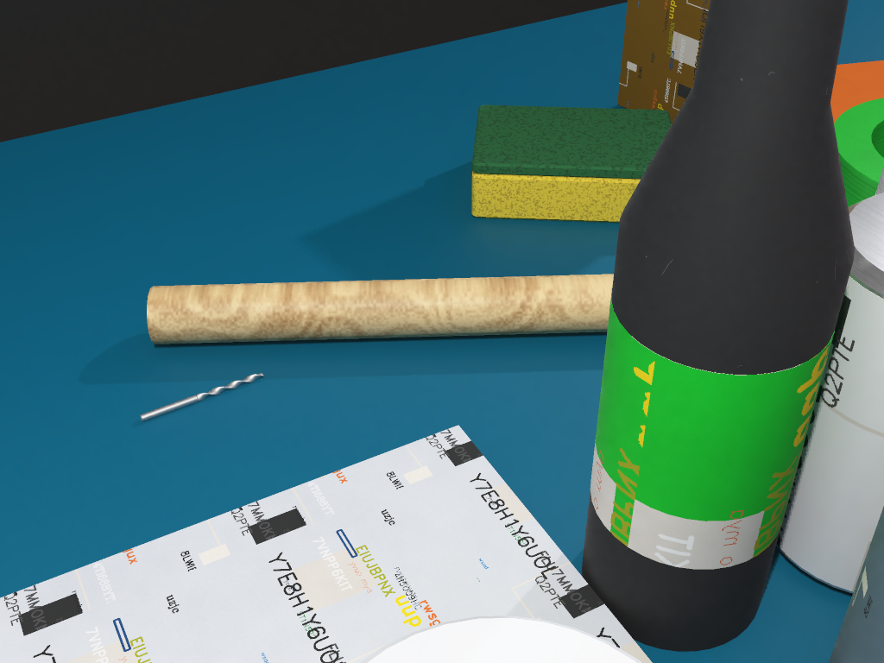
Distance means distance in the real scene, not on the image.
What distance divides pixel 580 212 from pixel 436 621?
26.1 centimetres

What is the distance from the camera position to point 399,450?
401 mm

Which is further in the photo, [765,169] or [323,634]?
[323,634]

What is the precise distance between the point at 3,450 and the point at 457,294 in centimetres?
19.1

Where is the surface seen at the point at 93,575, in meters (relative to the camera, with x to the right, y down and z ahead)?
(-0.115, 0.080, 0.356)

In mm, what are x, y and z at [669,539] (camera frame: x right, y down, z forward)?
(66, 60, 314)

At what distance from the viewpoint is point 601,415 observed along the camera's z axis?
12.54 inches

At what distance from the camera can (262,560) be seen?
360 millimetres

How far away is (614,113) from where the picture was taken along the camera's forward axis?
0.570 meters

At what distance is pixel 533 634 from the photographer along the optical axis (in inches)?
7.58

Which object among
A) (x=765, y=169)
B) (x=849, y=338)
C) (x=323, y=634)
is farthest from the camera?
(x=323, y=634)

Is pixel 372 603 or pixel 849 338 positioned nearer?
pixel 849 338

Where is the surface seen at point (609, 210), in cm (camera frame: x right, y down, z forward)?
(8.4, -6.0, 53.8)

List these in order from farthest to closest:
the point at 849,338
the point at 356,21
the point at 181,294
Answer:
1. the point at 356,21
2. the point at 181,294
3. the point at 849,338

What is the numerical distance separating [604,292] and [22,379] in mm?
247

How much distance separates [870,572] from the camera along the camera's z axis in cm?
28.0

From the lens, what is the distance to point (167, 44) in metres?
0.721

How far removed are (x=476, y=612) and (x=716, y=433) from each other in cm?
10.5

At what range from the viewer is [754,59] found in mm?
238

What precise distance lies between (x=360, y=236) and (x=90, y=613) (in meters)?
0.247

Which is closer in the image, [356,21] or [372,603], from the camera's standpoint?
[372,603]

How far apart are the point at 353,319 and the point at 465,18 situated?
438 millimetres

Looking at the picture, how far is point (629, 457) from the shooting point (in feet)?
1.005
